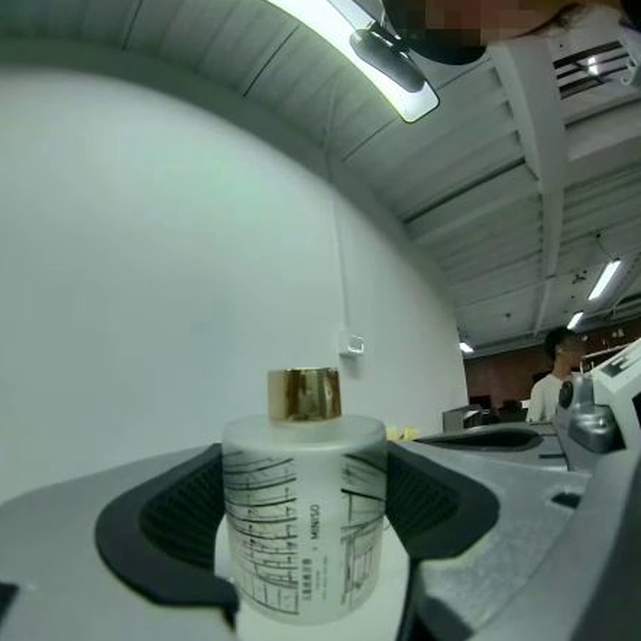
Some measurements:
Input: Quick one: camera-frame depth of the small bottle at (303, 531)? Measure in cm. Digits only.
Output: 5.9
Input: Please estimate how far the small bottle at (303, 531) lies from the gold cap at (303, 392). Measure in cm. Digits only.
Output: 4.8
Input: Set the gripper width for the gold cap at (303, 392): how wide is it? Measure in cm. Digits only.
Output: 2.7
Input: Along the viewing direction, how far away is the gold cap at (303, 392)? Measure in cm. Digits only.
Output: 7.7
